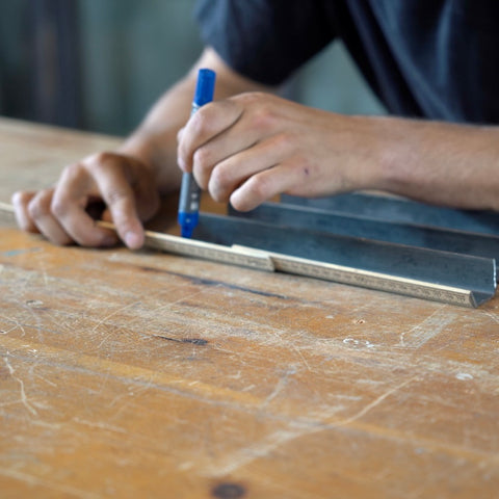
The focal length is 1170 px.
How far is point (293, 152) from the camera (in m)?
0.914
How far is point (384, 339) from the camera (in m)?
0.771
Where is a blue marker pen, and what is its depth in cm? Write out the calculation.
Pixel: (187, 178)
Endpoints: (185, 236), (206, 70)
Size in the image = sqrt((206 - 185)^2 + (236 - 70)^2) = 167 px
True size: about 13.5 cm
Depth = focal length * true size / size in the image = 1170 * 13.5 / 167 = 94.6 cm
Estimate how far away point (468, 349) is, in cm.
75.8
